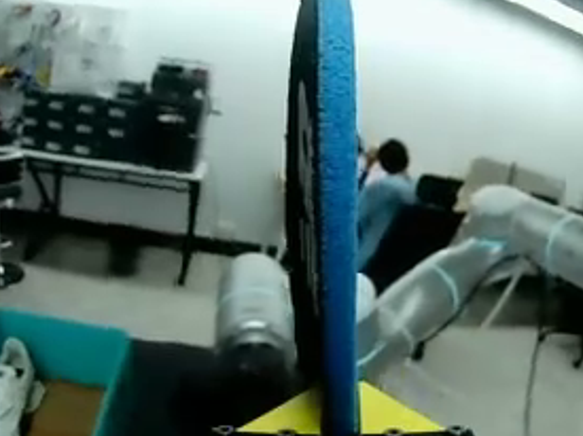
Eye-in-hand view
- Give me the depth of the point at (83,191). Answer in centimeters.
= 315
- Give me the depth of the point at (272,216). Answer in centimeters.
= 334
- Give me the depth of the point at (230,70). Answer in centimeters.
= 298
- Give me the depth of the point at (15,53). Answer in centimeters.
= 275
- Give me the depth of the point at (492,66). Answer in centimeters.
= 317
